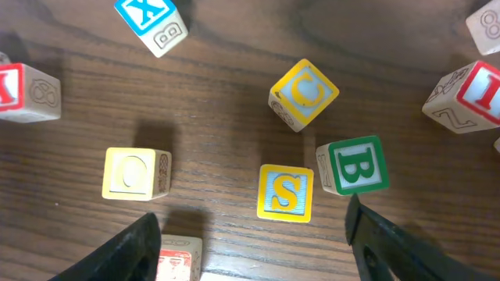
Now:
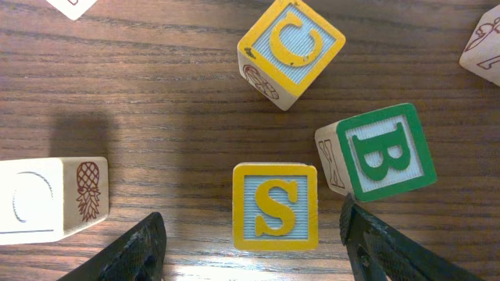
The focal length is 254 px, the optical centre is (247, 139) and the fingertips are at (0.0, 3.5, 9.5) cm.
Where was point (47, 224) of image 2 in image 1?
[142, 189]
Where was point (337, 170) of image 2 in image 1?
[327, 175]
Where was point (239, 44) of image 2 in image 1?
[272, 89]
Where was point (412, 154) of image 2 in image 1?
[375, 168]
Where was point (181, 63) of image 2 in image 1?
[228, 93]
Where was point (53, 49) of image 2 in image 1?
[142, 76]
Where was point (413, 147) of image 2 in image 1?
[376, 164]
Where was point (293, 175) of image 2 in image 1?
[298, 174]
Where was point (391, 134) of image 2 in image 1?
[362, 154]
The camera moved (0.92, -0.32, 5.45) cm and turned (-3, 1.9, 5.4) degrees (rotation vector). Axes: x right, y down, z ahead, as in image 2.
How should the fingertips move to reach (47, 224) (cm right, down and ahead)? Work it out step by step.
In image 1: (142, 189)
Lens distortion: small
Corrected for the turn = (142, 189) rotated by (3, -1.9, -5.4) degrees = (138, 186)
Parallax in x = 138 - 47 = 91 px
Pixels from centre = 138 - 247 = -109 px
Depth = (focal length * move right - pixels from centre * move ahead) / parallax = (254 * 0.92 - (-109) * 5.45) / 91 = (233.68 - (-594.05)) / 91 = 827.73 / 91 = 9.1 cm
Right of the camera = (x - centre x) * depth / focal length = (47 - 247) * 9.1 / 254 = -7.2 cm
Down from the camera = (y - centre y) * depth / focal length = (224 - 139) * 9.1 / 254 = 3.0 cm
From the fingertips = (right, down, depth) - fingertips = (-7.2, 3.0, 9.1) - (0.0, 3.5, 9.5) = (-7.2, -0.5, -0.4) cm
Between the fingers? no
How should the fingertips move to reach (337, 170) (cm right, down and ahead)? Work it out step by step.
In image 1: (327, 175)
Lens distortion: small
Corrected for the turn = (327, 175) rotated by (3, -1.9, -5.4) degrees = (320, 154)
Parallax in x = 320 - 337 = -17 px
Pixels from centre = 320 - 247 = 73 px
Depth = (focal length * move right - pixels from centre * move ahead) / parallax = (254 * 0.92 - 73 * 5.45) / (-17) = (233.68 - 397.85) / (-17) = -164.17 / (-17) = 9.7 cm
Right of the camera = (x - centre x) * depth / focal length = (337 - 247) * 9.7 / 254 = 3.4 cm
Down from the camera = (y - centre y) * depth / focal length = (170 - 139) * 9.7 / 254 = 1.2 cm
From the fingertips = (right, down, depth) - fingertips = (3.4, 1.2, 9.7) - (0.0, 3.5, 9.5) = (3.4, -2.3, 0.2) cm
Between the fingers? no
